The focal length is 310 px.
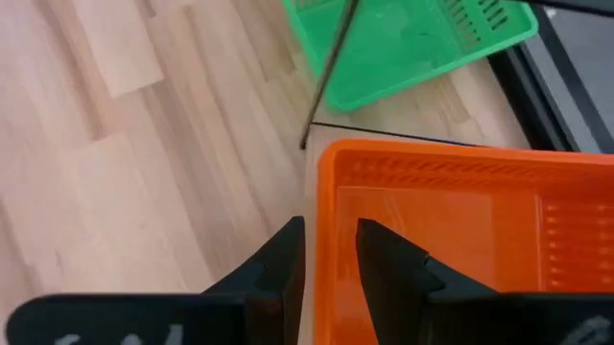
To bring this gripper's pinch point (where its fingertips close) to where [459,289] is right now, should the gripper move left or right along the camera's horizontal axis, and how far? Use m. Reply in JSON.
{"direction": "right", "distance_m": 0.019}

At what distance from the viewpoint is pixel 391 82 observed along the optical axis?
0.255 meters

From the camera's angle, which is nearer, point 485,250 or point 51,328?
point 51,328

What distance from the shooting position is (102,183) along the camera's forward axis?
22.7 centimetres

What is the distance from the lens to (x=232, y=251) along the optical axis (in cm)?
22.9

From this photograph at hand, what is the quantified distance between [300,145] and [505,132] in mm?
174

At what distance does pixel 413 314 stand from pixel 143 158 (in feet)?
0.733

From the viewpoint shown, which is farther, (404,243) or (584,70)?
(584,70)

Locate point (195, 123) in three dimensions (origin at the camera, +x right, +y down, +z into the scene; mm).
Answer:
(-84, -39, 238)

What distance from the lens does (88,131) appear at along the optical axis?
9.08 inches

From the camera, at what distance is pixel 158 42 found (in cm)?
24.4

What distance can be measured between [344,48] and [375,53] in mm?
26

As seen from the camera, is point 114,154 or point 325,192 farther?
point 114,154

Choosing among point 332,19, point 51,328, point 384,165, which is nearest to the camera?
point 51,328

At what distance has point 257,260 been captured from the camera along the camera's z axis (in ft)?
0.238

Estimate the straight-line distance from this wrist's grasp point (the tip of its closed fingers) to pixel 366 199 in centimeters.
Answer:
7.2

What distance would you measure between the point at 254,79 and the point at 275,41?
0.119ft

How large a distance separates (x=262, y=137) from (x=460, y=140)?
0.162 meters

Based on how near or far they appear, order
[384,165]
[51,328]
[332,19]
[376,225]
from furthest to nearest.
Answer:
[332,19] > [384,165] > [376,225] > [51,328]

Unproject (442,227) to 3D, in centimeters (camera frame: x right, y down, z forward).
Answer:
(8.0, 3.1, 18.2)

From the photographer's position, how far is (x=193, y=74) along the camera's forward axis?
243 millimetres

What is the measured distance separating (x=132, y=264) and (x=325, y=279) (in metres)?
0.180

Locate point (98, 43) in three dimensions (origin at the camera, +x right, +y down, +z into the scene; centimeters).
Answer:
(-16.0, -10.1, 24.0)

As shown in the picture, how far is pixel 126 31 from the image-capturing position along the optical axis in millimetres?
243

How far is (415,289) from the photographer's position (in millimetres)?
63

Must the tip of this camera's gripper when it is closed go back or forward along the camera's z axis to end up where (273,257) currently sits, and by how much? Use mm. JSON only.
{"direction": "back", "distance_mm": 35}

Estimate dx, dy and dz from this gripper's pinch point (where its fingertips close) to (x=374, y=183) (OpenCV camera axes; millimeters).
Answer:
(27, -13, 61)
